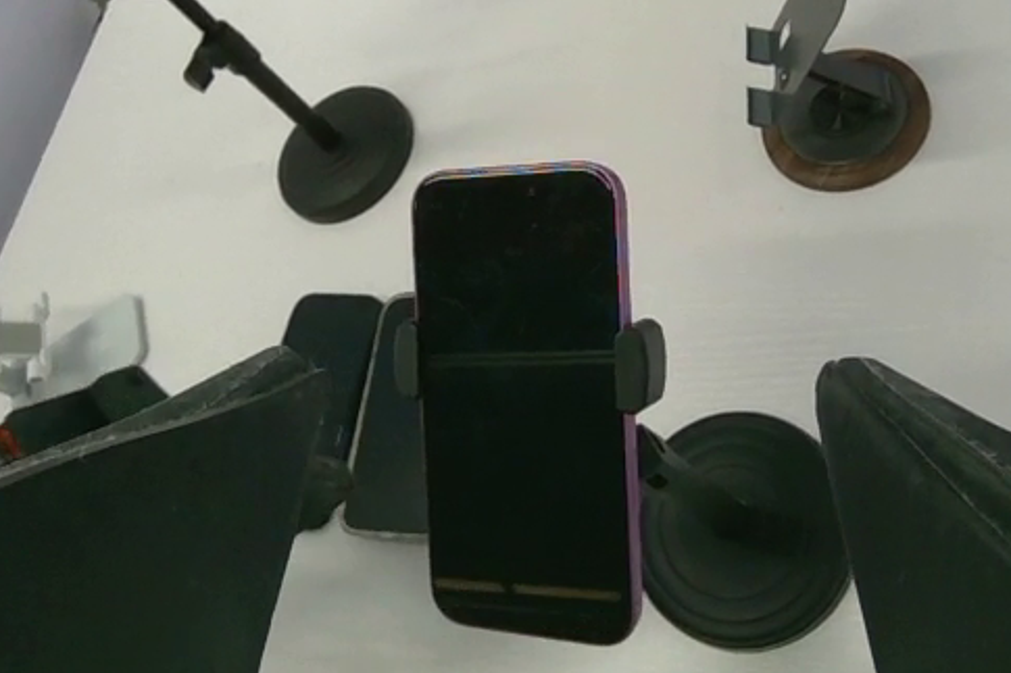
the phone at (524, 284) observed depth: 0.27 metres
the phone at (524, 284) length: 0.14 metres
